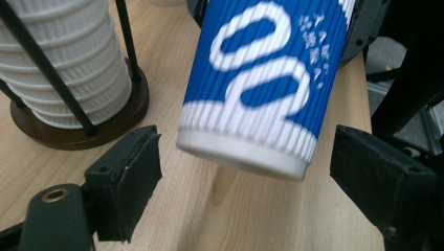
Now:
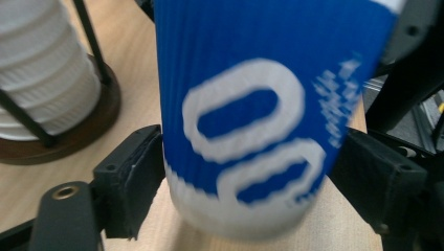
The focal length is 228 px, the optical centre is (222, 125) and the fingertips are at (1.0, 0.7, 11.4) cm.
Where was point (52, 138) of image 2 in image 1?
[94, 127]
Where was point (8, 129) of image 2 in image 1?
[60, 118]
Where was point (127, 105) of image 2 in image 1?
[154, 100]
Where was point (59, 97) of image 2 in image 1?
[102, 92]
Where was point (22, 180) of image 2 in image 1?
[68, 163]
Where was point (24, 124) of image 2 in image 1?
[74, 115]
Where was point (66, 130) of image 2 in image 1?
[105, 120]
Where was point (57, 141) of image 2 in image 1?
[97, 130]
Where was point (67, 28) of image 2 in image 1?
[112, 34]
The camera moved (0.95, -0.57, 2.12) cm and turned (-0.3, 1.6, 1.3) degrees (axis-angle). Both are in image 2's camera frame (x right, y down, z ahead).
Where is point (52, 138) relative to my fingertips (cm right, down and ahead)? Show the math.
Same point in image 1: (94, 127)
Lens distortion: small
Corrected for the turn = (94, 127) rotated by (0.3, -1.6, -1.3) degrees = (86, 129)
Disparity in x = 86 - 52 = 34 px
Pixels from centre = 86 - 222 = -136 px
Depth = (focal length × move right - pixels from centre × move ahead) / disparity = (228 × 0.95 - (-136) × 2.12) / 34 = (216.6 - (-288.32)) / 34 = 504.92 / 34 = 14.9 cm
Right of the camera = (x - centre x) × depth / focal length = (52 - 222) × 14.9 / 228 = -11.1 cm
Down from the camera = (y - centre y) × depth / focal length = (138 - 125) × 14.9 / 228 = 0.8 cm
From the fingertips = (right, down, depth) - fingertips = (-11.1, 0.8, 14.9) - (1.0, 0.7, 11.4) = (-12.1, 0.1, 3.5) cm
Is that point where the fingertips would close? no
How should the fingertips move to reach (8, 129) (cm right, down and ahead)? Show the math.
Same point in image 1: (60, 118)
Lens distortion: small
Corrected for the turn = (60, 118) rotated by (0.3, -1.6, -1.3) degrees = (50, 120)
Disparity in x = 50 - 8 = 42 px
Pixels from centre = 50 - 222 = -172 px
Depth = (focal length × move right - pixels from centre × move ahead) / disparity = (228 × 0.95 - (-172) × 2.12) / 42 = (216.6 - (-364.64)) / 42 = 581.24 / 42 = 13.8 cm
Right of the camera ≈ -13.1 cm
Down from the camera ≈ 0.2 cm
From the fingertips = (right, down, depth) - fingertips = (-13.1, 0.2, 13.8) - (1.0, 0.7, 11.4) = (-14.1, -0.5, 2.4) cm
Is that point where the fingertips would close? no
